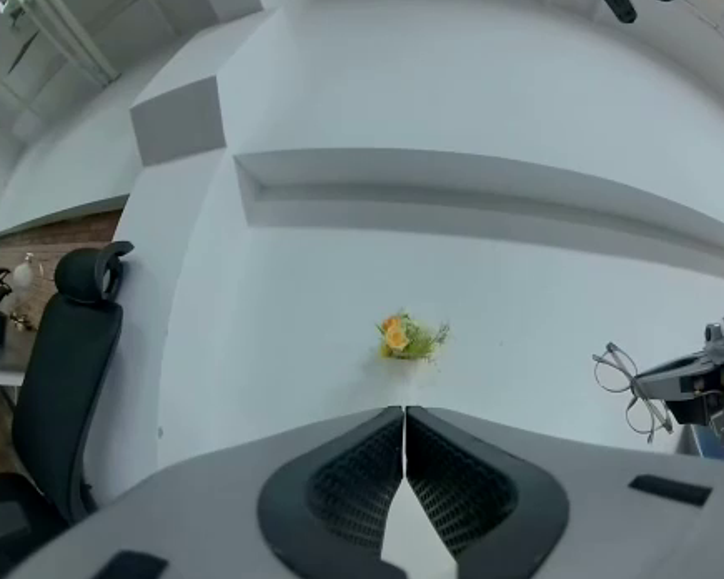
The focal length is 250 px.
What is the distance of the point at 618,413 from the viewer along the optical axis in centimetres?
45.8

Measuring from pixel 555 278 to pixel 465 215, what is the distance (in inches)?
12.69

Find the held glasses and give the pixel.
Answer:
(631, 381)

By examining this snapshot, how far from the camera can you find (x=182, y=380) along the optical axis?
21.58 inches

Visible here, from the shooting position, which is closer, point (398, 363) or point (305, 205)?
point (398, 363)

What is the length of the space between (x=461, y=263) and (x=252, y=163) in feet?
2.235

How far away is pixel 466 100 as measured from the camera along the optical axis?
57.5cm

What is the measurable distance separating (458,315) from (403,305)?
145 mm

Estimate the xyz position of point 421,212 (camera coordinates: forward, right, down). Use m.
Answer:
(0.692, 0.170, -0.226)

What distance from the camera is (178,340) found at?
54.5 centimetres

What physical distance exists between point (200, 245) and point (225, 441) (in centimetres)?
53.7

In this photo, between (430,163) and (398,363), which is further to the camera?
(430,163)

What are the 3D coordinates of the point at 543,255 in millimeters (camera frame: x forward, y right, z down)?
(604, 519, -97)

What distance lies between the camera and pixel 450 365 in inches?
23.06

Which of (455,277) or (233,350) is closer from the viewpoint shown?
(455,277)

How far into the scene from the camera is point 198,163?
63.8 cm

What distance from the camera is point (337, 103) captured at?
25.16 inches

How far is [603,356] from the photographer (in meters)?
0.506
